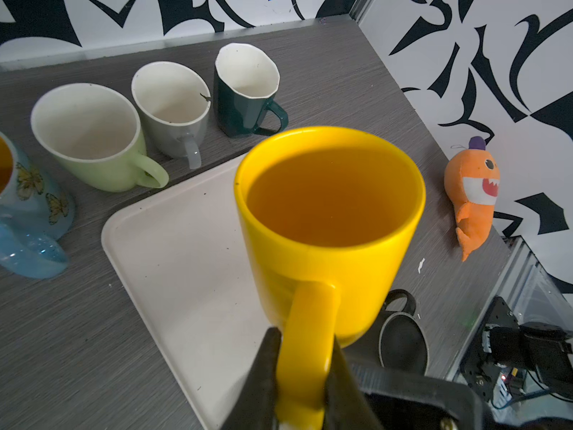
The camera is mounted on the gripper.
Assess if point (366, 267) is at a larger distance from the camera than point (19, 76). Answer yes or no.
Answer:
No
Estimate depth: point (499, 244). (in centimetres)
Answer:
57.0 cm
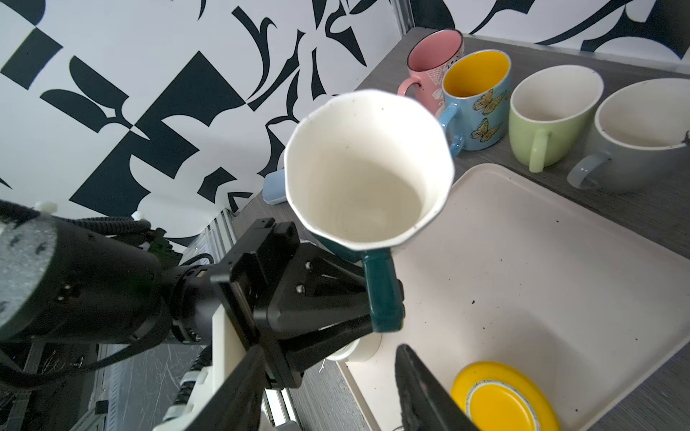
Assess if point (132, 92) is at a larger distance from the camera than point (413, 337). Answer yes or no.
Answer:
Yes
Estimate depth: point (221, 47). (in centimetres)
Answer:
52.8 cm
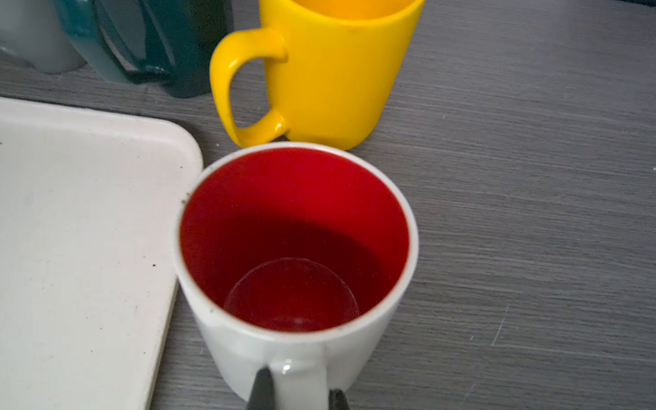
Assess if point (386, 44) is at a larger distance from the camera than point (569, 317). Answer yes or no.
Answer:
No
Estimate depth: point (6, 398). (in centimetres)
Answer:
13.8 cm
